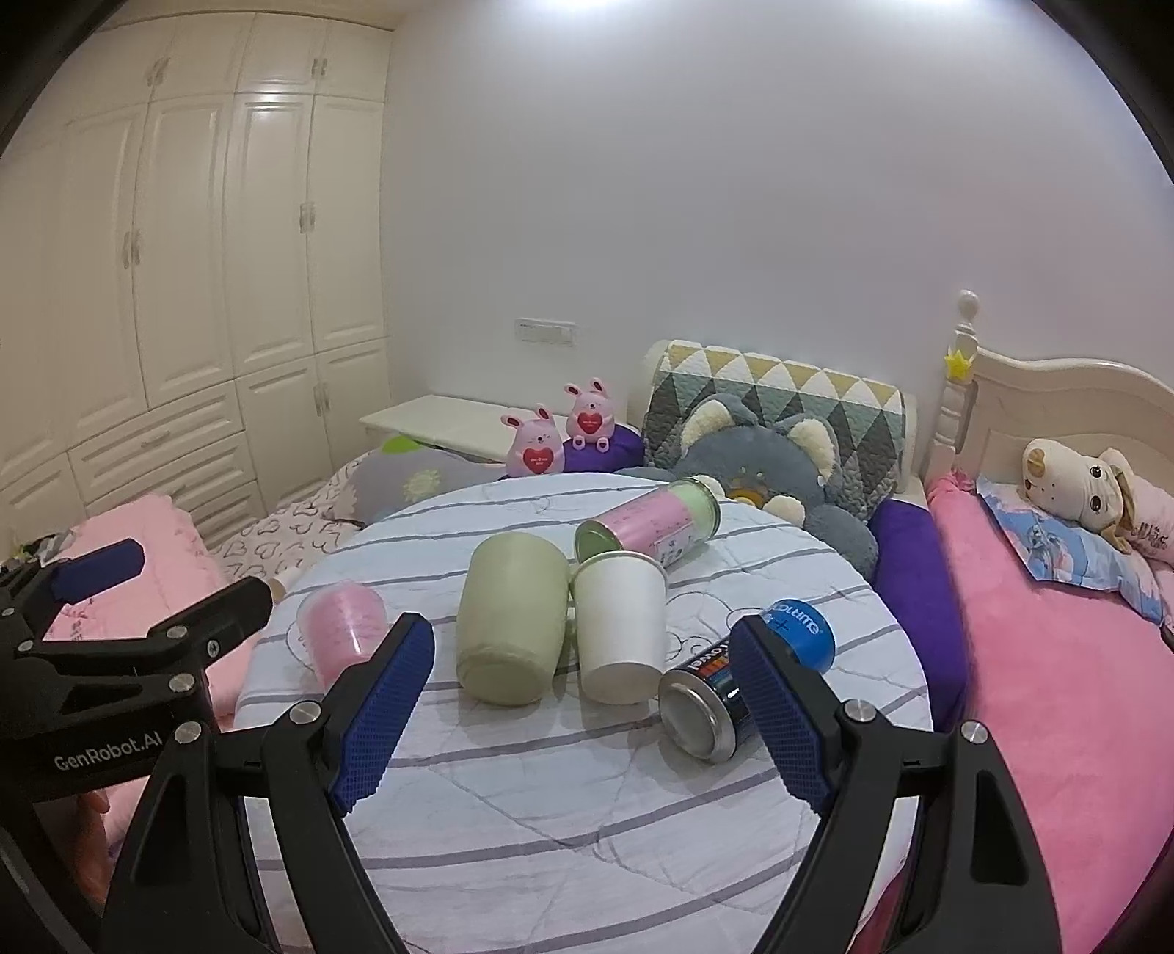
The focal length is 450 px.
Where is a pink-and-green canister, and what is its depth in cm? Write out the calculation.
Pixel: (650, 529)
Opposite edges: (633, 499), (665, 567)
Size in pixels = √((665 − 633)² + (567 − 499)²) = 75 px
Physical size ≈ 6.4 cm
Distance from the camera = focal length × physical size ÷ size in pixels = 450 × 6.4 ÷ 75 = 38.4 cm
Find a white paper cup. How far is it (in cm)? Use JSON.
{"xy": [621, 624], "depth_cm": 26.7}
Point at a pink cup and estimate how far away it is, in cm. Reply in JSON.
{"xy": [342, 635], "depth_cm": 24.5}
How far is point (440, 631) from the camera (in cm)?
32.6
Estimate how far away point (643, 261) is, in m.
1.157
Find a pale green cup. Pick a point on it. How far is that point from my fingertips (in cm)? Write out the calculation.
Where the fingertips would meet: at (583, 627), depth ≈ 12.9 cm
Pale green cup: at (511, 621), depth ≈ 26.1 cm
Forward = object depth − fingertip depth = 26.1 − 12.9 = 13.2 cm
Right of the fingertips ≈ -4.2 cm
Down from the fingertips ≈ 3.4 cm
Total distance = √(forward² + right² + down²) = √(13.2² + (-4.2)² + 3.4²) = 14.3 cm
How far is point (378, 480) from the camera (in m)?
1.231
